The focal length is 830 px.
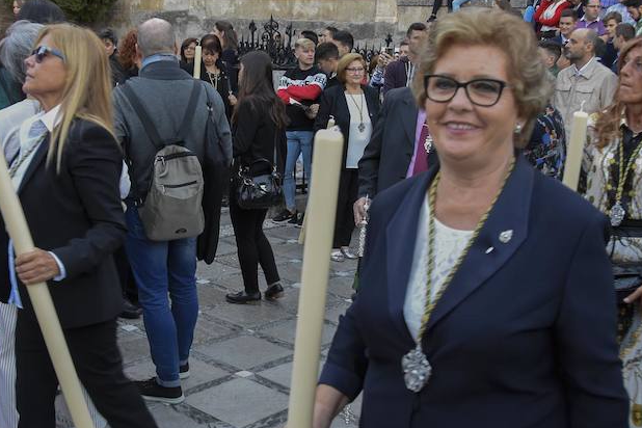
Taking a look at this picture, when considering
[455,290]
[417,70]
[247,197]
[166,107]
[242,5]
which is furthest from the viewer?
[242,5]

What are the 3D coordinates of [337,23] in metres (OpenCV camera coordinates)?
(0.36, -4.34, 18.91)

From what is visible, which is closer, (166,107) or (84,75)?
(84,75)

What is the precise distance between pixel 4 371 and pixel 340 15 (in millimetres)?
16358

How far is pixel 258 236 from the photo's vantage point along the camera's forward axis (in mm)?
6014

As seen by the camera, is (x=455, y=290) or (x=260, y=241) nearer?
(x=455, y=290)

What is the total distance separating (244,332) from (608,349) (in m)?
3.88

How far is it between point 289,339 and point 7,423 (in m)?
2.07

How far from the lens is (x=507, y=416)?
5.48 ft

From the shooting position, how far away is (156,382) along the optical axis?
4236 millimetres

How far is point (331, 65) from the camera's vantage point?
8495 millimetres

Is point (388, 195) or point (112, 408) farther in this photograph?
point (112, 408)

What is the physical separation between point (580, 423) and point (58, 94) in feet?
6.64

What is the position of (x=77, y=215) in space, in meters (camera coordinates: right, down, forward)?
(-0.83, 0.01, 2.77)

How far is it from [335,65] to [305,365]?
23.2ft

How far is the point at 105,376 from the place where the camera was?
111 inches

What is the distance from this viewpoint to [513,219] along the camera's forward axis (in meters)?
1.70

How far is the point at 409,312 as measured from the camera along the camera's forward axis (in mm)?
1753

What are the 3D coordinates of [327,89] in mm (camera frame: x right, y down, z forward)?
(57, -1081, 7227)

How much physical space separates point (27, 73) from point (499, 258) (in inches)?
75.0

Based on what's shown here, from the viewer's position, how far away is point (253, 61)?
6.02m

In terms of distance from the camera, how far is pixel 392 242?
1.85 metres

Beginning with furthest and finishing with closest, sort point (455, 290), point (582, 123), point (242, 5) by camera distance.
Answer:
point (242, 5) > point (582, 123) > point (455, 290)
